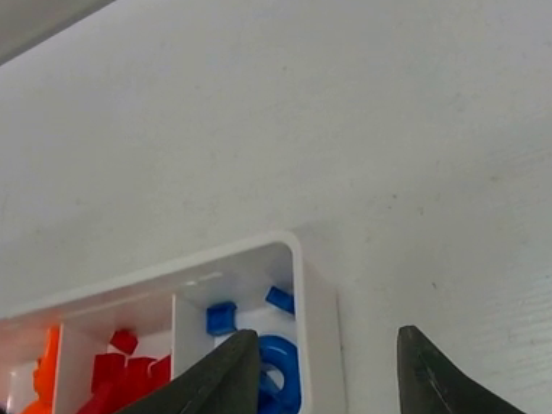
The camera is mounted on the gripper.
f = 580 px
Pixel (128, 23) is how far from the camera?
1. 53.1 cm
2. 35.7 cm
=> 1. 53.1 cm
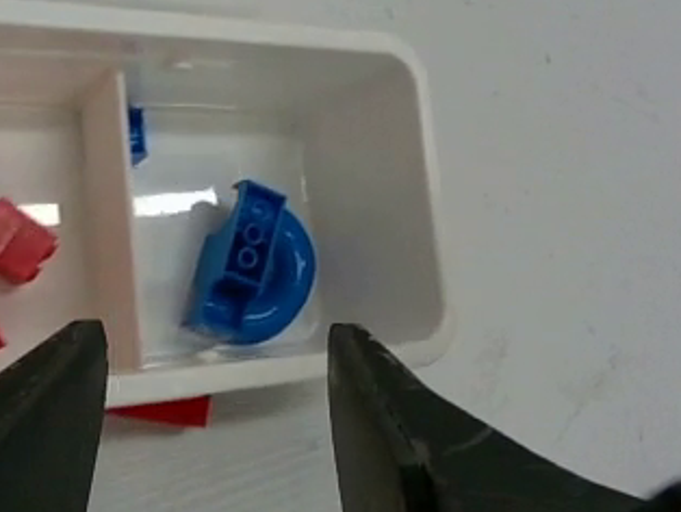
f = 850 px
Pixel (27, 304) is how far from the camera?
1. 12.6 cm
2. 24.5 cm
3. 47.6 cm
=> 2. 24.5 cm
